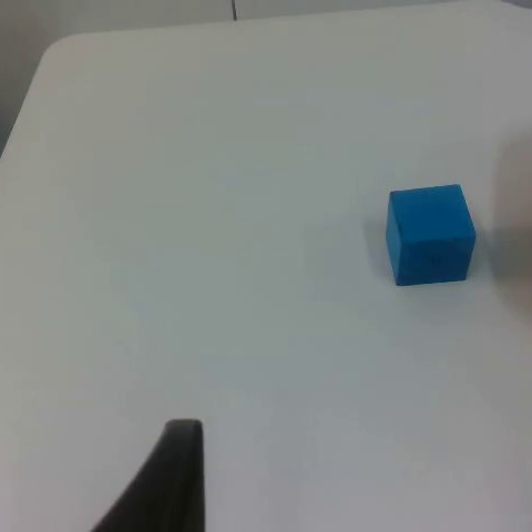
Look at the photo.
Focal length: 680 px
Q1. So how far away from us is the blue cube in this picture? Tell me briefly.
A1. Its depth is about 46 cm.

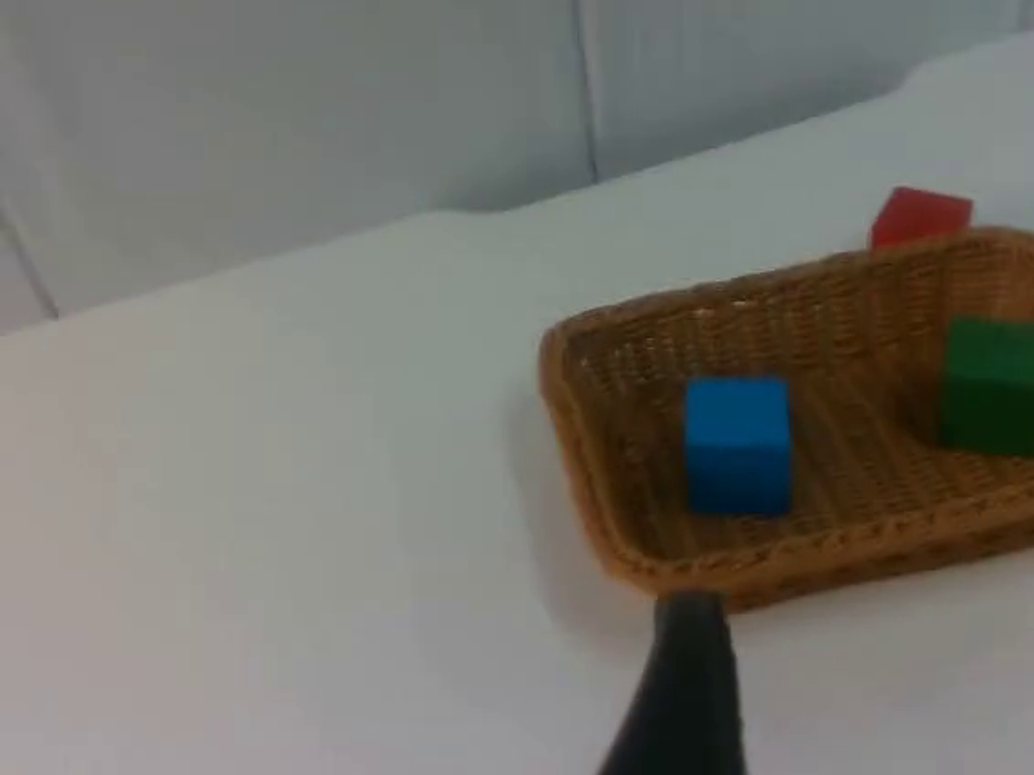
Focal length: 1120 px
Q2. So how far away from us is the wicker basket in this picture? Tell me briefly.
A2. Its depth is about 64 cm.

